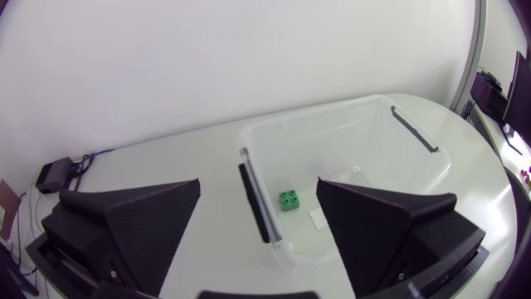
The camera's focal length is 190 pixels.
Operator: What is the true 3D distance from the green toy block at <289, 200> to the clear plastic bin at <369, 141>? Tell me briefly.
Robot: That's roughly 20.4 cm.
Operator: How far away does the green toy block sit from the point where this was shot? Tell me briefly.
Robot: I'd estimate 33.0 cm.
